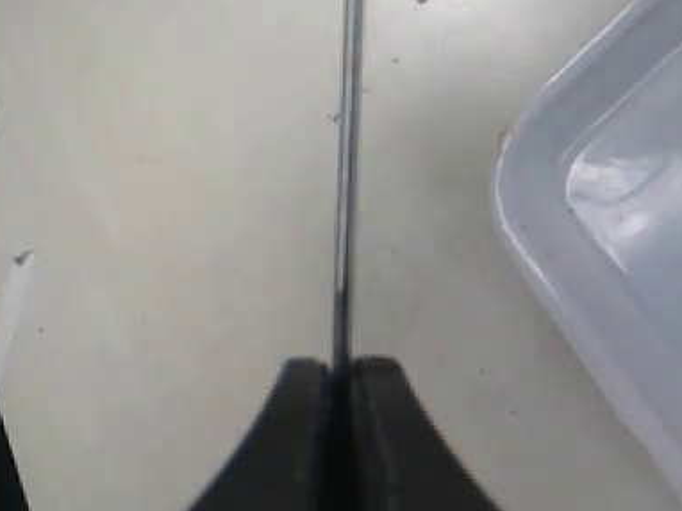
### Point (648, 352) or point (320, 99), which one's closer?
Point (648, 352).

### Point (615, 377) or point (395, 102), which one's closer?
Point (615, 377).

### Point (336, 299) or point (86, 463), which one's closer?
Point (336, 299).

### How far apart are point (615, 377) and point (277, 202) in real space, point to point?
5.8 in.

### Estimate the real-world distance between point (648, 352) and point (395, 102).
4.8 in.

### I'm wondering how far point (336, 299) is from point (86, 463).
5.6 in.

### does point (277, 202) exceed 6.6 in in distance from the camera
Yes.

